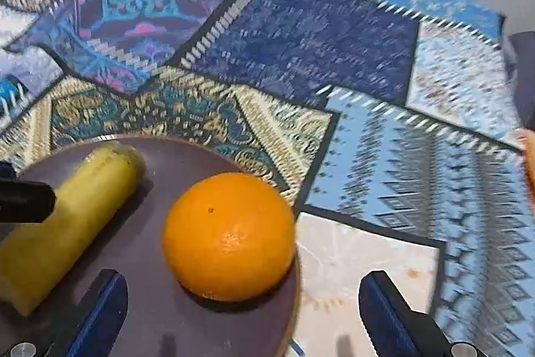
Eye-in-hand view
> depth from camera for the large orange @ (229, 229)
15.9 centimetres
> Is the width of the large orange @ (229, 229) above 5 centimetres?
yes
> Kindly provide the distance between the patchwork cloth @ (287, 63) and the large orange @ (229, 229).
21.7 centimetres
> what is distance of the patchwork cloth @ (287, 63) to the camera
32.7 centimetres
